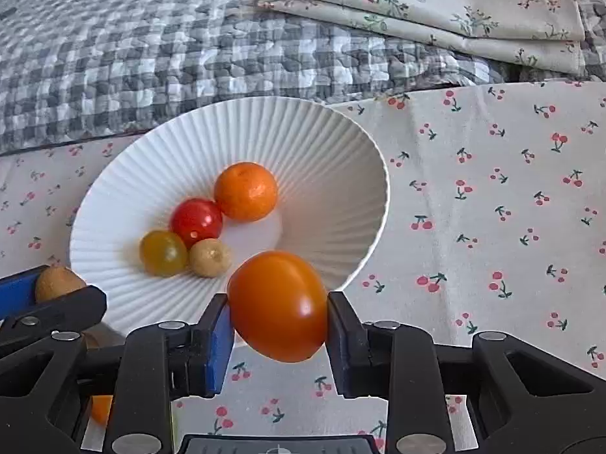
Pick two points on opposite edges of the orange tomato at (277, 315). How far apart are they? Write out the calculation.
True size ≈ 3.1 cm
Opposite edges: (277, 251), (277, 360)
Size in pixels = 360 - 251 = 109 px
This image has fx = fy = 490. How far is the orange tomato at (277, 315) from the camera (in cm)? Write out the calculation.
Depth = focal length × true size / size in pixels = 490 × 3.1 / 109 = 13.9 cm
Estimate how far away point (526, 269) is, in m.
0.27
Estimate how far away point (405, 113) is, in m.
0.37
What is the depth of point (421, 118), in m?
0.36
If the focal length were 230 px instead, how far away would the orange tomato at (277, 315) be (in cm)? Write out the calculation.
Depth = focal length × true size / size in pixels = 230 × 3.1 / 109 = 6.5 cm
